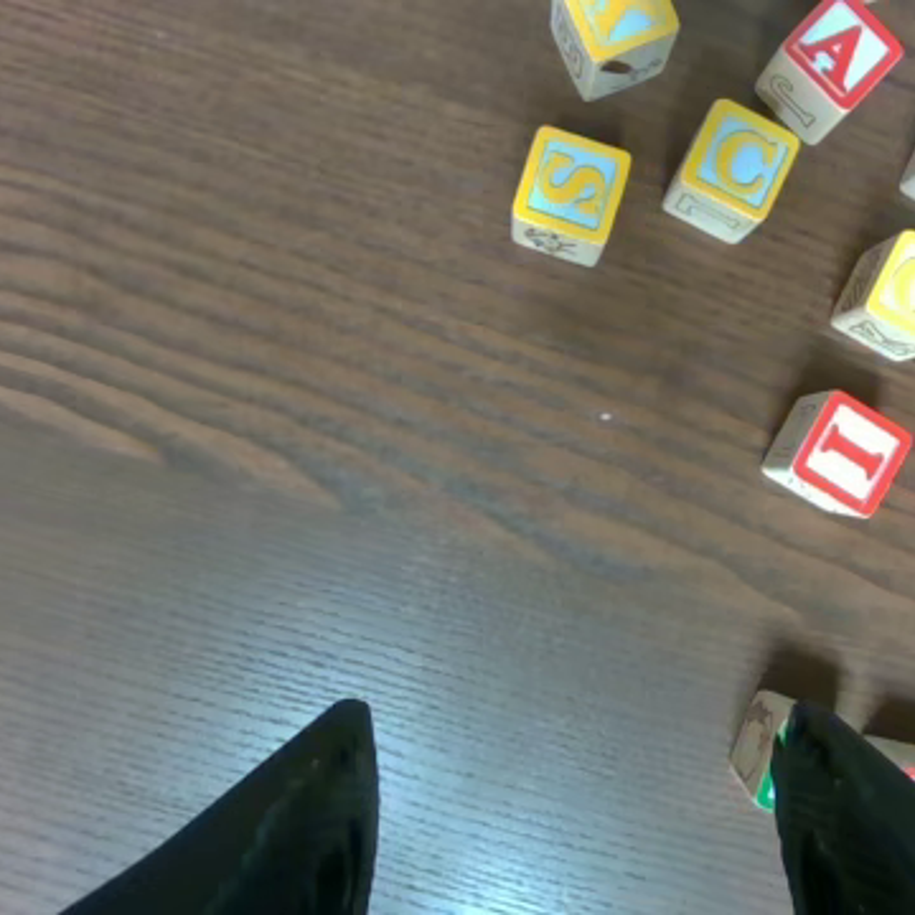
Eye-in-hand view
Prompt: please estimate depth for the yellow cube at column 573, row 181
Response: It's about 0.248 m away.

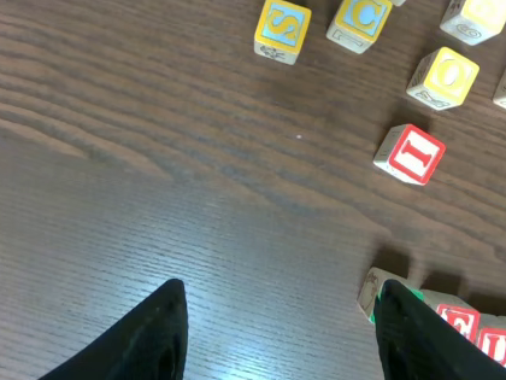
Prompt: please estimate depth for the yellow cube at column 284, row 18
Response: It's about 0.245 m away.

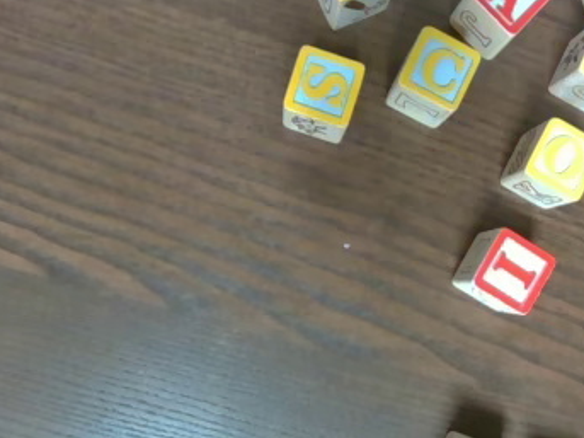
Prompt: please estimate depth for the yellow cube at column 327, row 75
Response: It's about 0.242 m away.

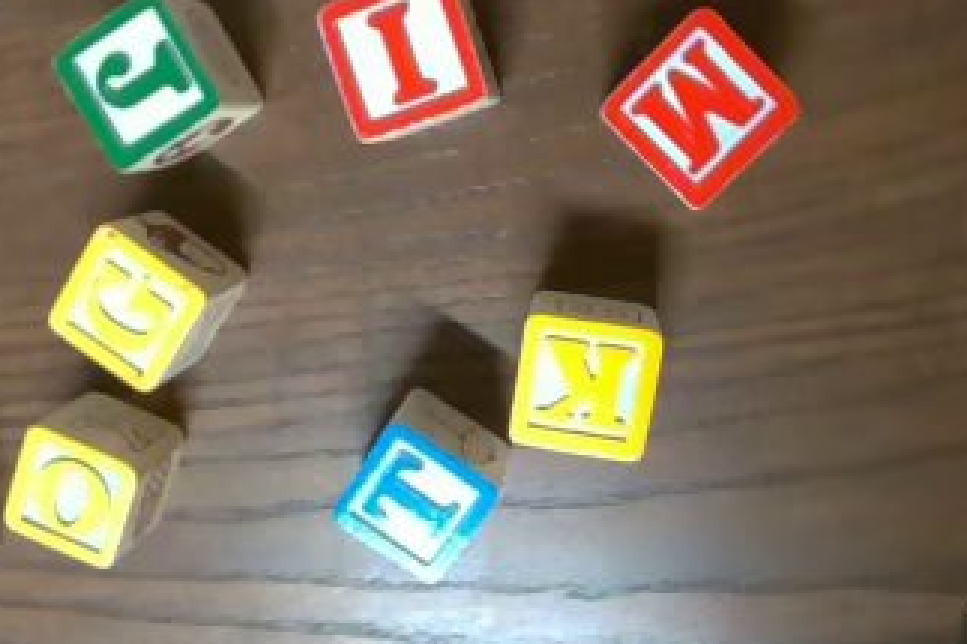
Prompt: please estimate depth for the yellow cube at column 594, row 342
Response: It's about 0.211 m away.

